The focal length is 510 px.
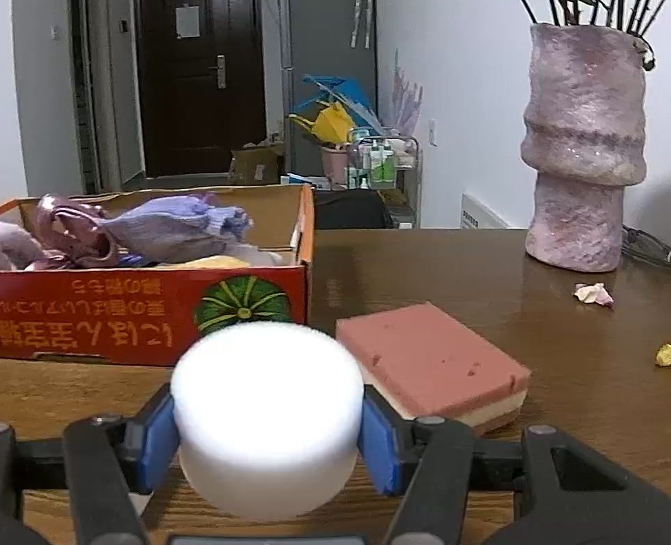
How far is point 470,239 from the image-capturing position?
569 millimetres

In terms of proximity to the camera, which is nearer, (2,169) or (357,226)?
(357,226)

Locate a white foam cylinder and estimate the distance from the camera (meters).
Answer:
(266, 409), 0.120 meters

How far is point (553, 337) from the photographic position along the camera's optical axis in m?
0.360

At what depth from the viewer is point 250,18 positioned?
165.38 inches

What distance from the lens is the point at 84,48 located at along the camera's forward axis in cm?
323.1

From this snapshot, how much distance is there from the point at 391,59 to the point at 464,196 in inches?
49.84

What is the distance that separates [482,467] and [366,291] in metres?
0.340

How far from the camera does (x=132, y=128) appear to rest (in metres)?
4.181

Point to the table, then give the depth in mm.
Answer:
(636, 398), 282 mm

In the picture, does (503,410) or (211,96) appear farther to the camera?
(211,96)

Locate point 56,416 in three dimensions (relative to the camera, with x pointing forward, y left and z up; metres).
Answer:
(0.258, 0.159, -0.084)

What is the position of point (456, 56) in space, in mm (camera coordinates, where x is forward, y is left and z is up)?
(1450, -385, 655)

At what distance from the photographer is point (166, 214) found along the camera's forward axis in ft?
1.102

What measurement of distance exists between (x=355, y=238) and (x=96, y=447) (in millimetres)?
489

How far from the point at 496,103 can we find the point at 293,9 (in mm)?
1902

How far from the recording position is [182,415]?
0.389ft

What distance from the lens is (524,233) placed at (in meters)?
0.600
